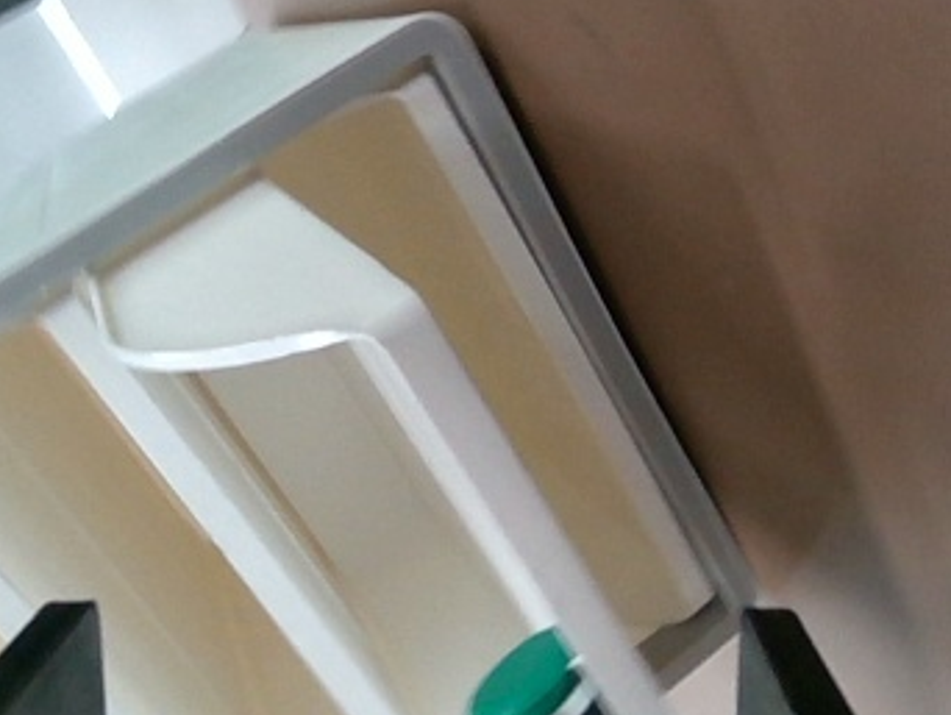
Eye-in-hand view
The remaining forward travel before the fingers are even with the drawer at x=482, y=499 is 0.080m.
